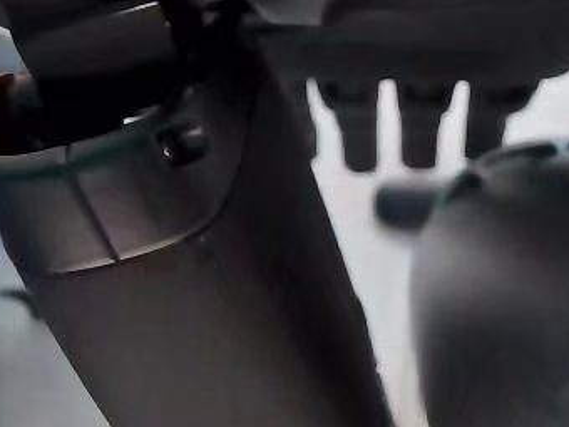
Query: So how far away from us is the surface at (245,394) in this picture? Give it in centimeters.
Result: approximately 7.0 cm
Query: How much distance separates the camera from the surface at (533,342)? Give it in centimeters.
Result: approximately 7.6 cm
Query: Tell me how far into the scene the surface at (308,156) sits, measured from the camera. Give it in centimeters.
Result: approximately 7.4 cm
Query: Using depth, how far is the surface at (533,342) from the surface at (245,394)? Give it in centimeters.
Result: approximately 4.6 cm
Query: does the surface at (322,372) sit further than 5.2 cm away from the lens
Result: yes
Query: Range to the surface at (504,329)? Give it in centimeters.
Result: approximately 8.2 cm
